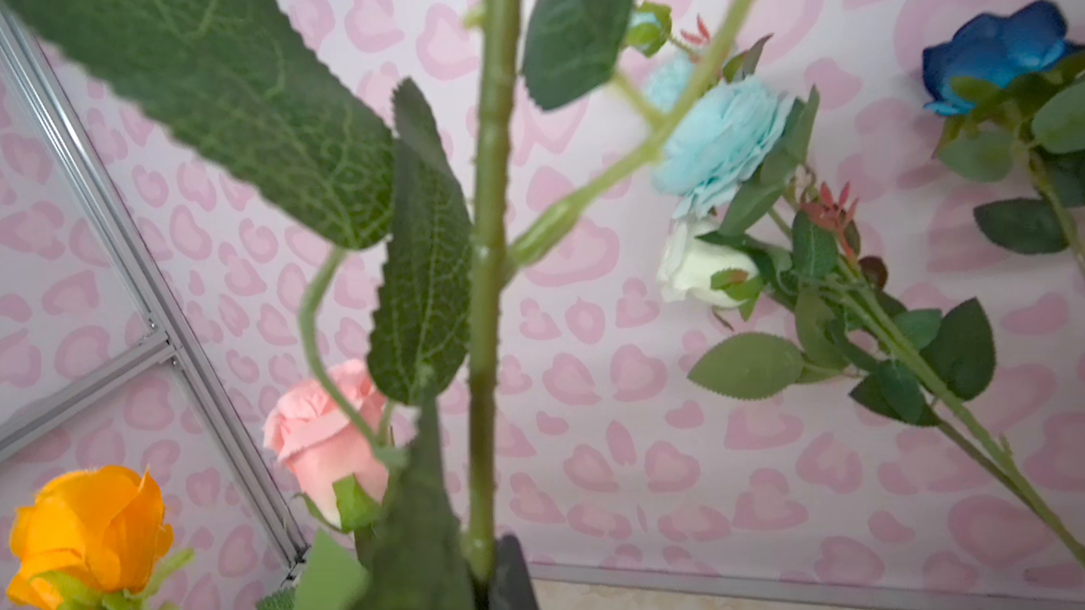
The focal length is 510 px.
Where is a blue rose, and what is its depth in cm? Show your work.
Location: (997, 47)
Edge pixels: (986, 14), (1015, 78)
Size in the image = √((1015 - 986)² + (78 - 14)²) = 70 px
Physical size ≈ 3.8 cm
Depth = focal length · physical size / size in the image = 510 · 3.8 / 70 = 27.7 cm
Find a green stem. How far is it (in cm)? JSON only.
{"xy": [493, 141], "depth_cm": 6.5}
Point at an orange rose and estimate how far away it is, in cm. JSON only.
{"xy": [90, 531], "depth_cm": 22.4}
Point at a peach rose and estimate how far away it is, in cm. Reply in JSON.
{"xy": [317, 443], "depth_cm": 18.9}
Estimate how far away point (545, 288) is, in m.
0.520
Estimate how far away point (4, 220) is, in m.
0.614
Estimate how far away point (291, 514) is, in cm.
85.0
